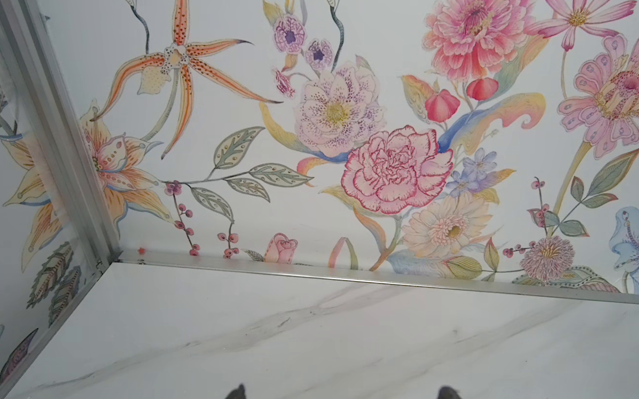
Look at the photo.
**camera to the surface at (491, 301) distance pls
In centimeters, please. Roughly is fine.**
49 centimeters

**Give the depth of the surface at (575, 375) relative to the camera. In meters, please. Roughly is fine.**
0.39 meters

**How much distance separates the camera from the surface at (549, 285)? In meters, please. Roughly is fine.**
0.55 meters

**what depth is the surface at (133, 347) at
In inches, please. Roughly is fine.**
16 inches

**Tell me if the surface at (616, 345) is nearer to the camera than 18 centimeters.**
No

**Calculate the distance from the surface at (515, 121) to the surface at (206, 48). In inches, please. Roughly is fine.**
16 inches

